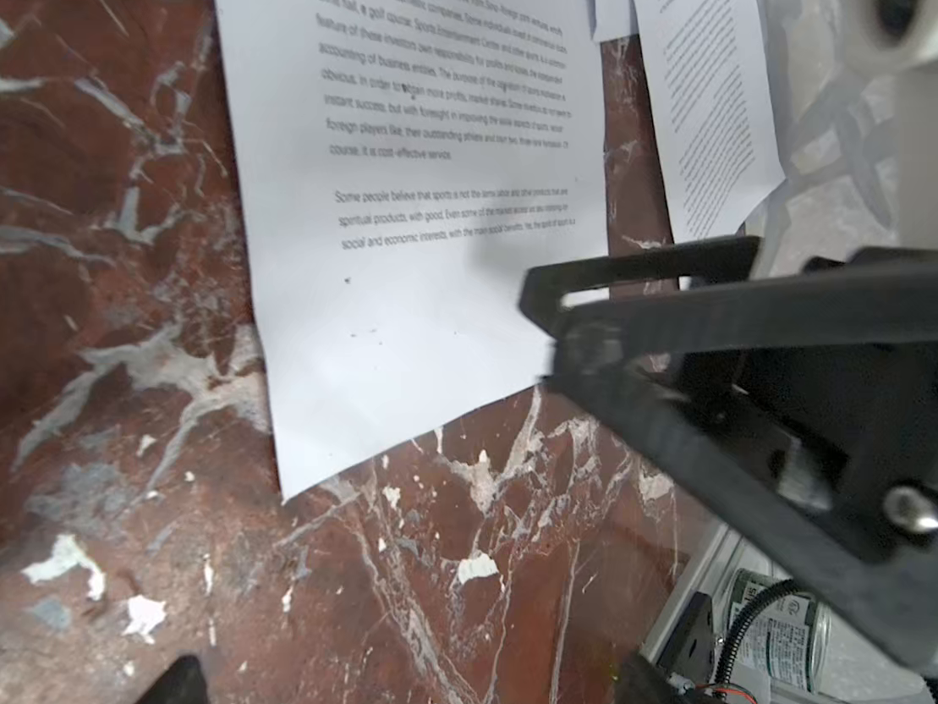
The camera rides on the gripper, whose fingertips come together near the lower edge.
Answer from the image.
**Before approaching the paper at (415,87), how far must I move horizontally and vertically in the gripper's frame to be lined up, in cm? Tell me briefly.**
Go 0.5 cm right and 7.9 cm up.

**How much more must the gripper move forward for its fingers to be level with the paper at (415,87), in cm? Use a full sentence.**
The forward distance from the fingertips along the gripper's pointing direction to the paper at (415,87) is 14.6 cm.

